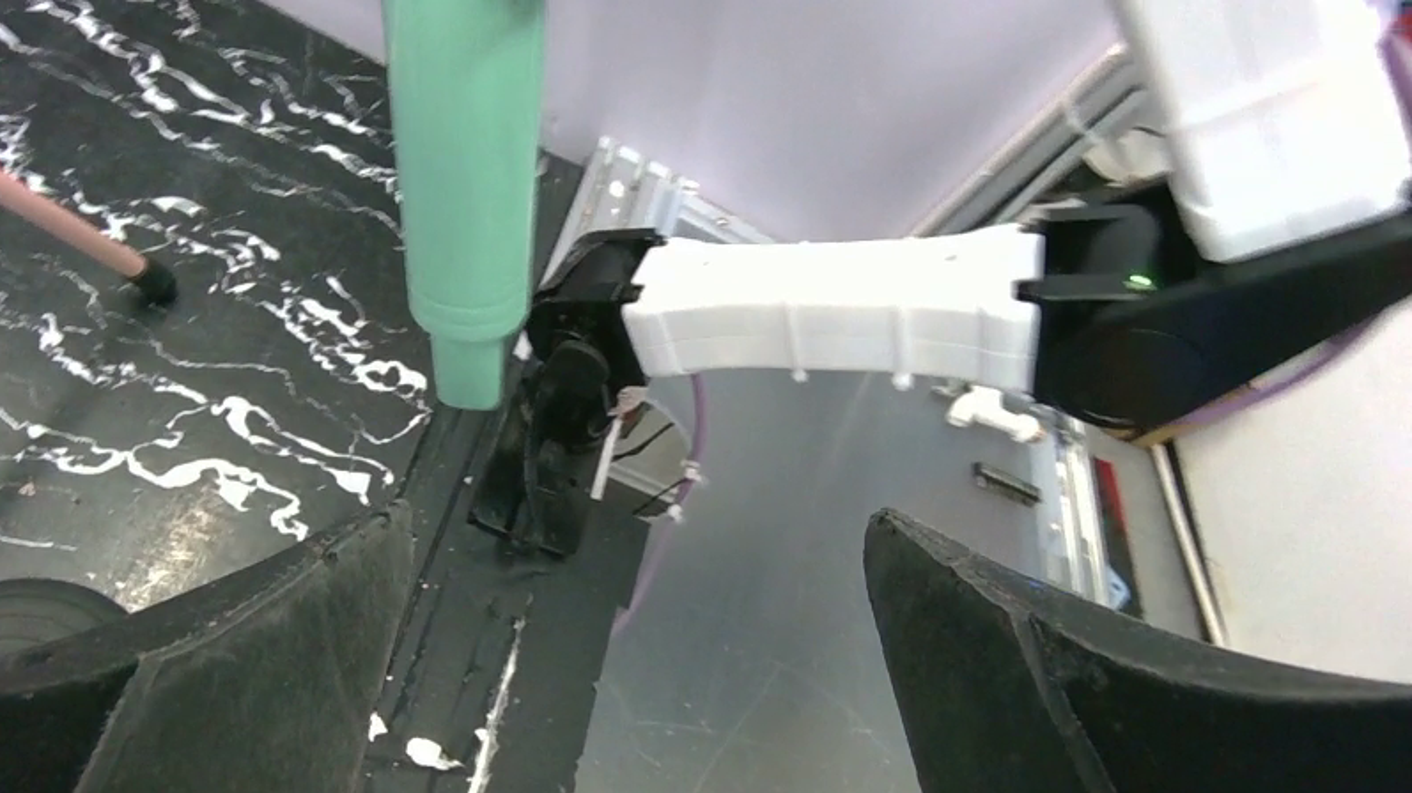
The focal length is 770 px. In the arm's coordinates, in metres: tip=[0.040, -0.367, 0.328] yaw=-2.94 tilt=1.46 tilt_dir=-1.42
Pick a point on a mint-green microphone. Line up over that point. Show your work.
Mint-green microphone: pixel (465, 45)
Spot straight below the gripper: (368, 763)
Error right in the picture ≈ -0.053 m, ignoring height (the point only appears right of the landing spot because of the viewpoint)
Error up in the picture ≈ 0.079 m
Picture right, in the arm's axes = (cos(yaw), sin(yaw)) = (cos(-2.94), sin(-2.94)) = (-0.980, -0.200)
Picture up, in the arm's axes = (-sin(yaw), cos(yaw)) = (0.200, -0.980)
Move = error right × picture right + error up × picture up = -0.053 × (-0.980, -0.200) + 0.079 × (0.200, -0.980) = (0.068, -0.067) m
New position = tip + move = (0.040, -0.367) + (0.068, -0.067) = (0.108, -0.434) m
Distance to move = √(0.068² + (-0.067)²) = 0.095 m
Already lined up (within 0.02 m)? 0.095 ≥ 0.02, so no
